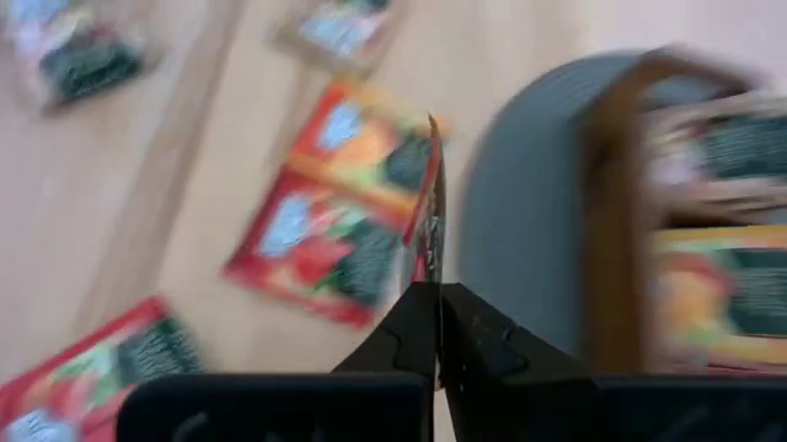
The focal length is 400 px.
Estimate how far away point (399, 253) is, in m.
0.210
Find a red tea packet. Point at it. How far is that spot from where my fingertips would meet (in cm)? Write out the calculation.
Where the fingertips would meet: at (433, 291), depth ≈ 10.9 cm
Red tea packet: at (315, 255), depth ≈ 19.7 cm
Forward = object depth − fingertip depth = 19.7 − 10.9 = 8.8 cm
Right of the fingertips ≈ -5.0 cm
Down from the fingertips ≈ -0.2 cm
Straight-line distance = √(forward² + right² + down²) = √(8.8² + (-5.0)² + (-0.2)²) = 10.1 cm
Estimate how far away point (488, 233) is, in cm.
22.7
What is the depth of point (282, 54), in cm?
23.7
